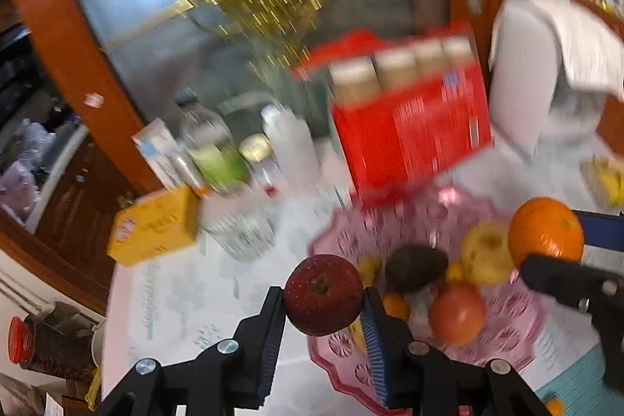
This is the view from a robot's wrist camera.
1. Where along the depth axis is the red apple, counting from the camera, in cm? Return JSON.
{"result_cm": 10.2}
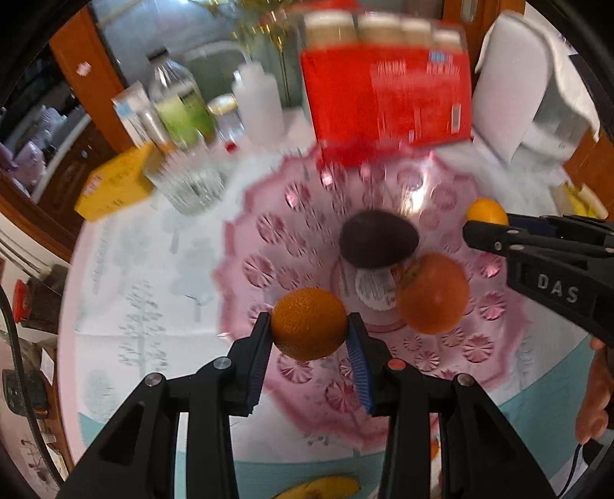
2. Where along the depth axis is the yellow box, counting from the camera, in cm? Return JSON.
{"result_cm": 27.4}
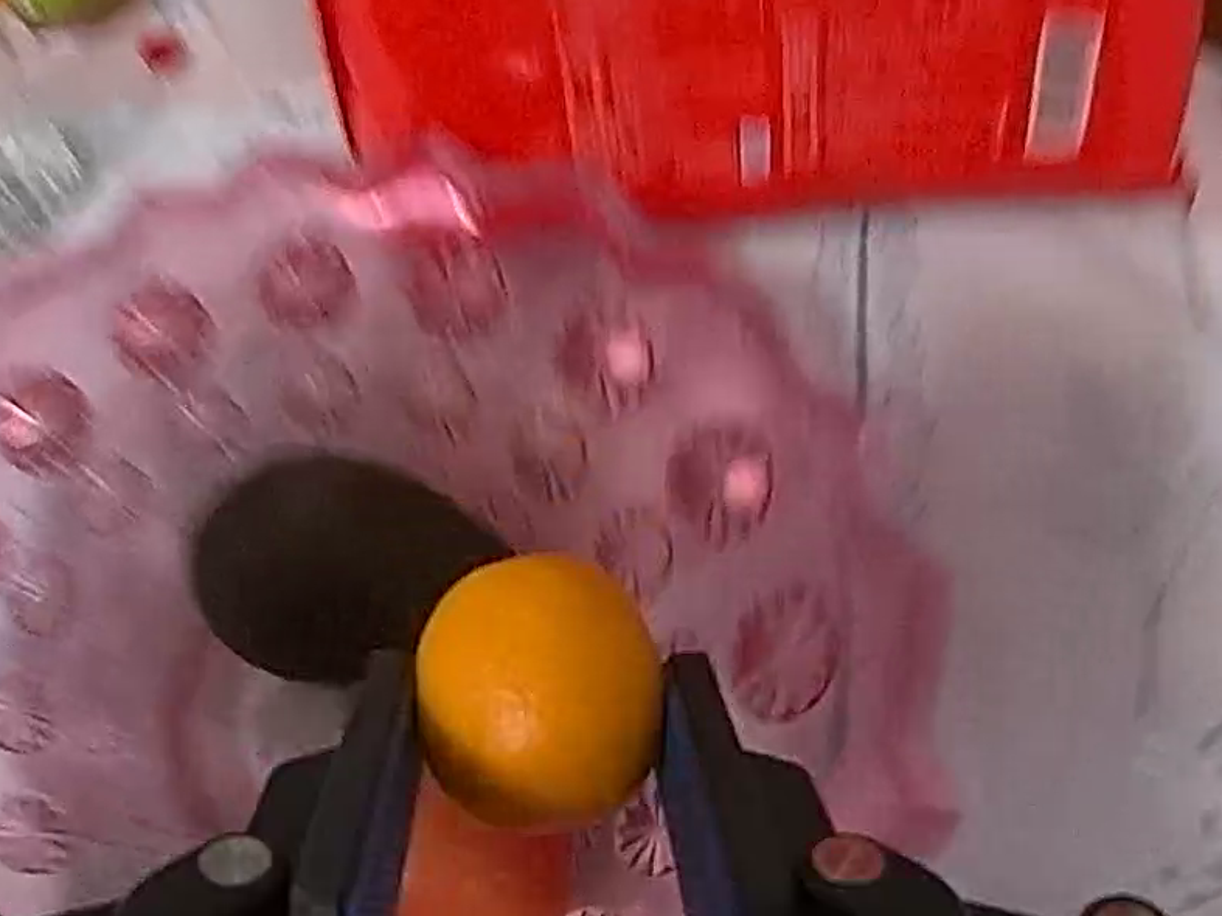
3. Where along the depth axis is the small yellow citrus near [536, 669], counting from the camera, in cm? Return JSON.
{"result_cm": 10.3}
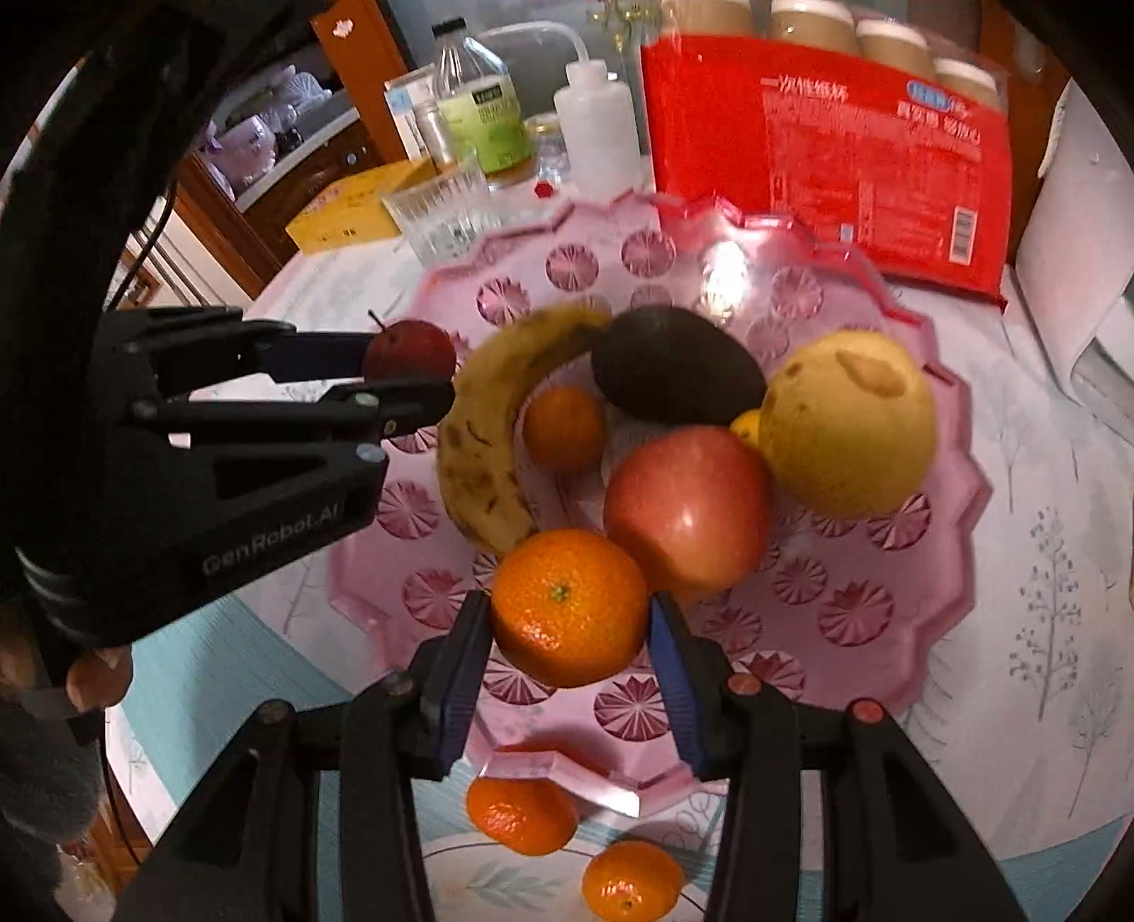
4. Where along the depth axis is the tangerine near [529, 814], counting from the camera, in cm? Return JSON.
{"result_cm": 12.2}
